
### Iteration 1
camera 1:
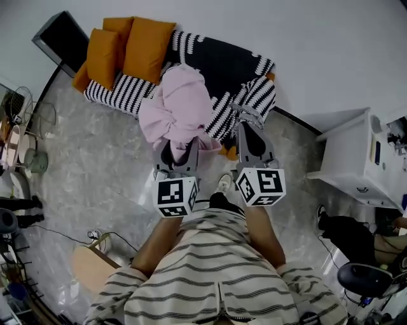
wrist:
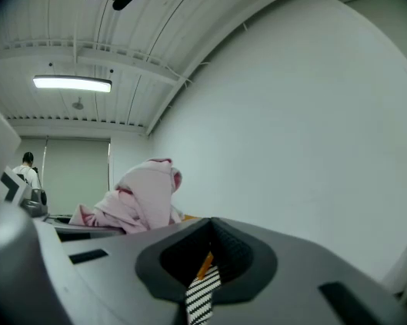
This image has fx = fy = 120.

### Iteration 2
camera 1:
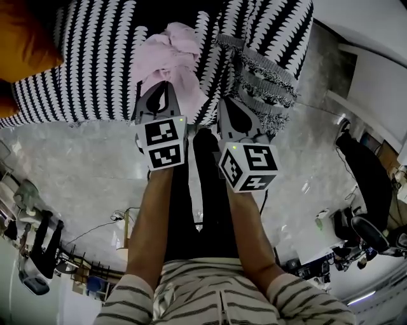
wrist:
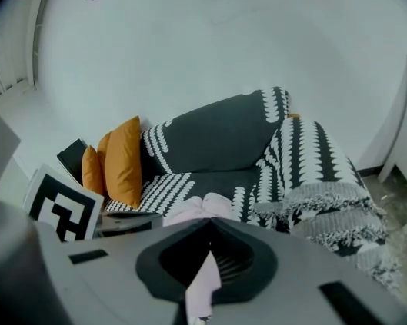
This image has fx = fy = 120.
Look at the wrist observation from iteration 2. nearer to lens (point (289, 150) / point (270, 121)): point (289, 150)
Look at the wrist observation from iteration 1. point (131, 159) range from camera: 265 cm
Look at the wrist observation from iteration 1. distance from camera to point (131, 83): 153 cm
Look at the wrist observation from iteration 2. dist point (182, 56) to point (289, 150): 54 cm
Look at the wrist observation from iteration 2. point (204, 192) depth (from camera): 50 cm
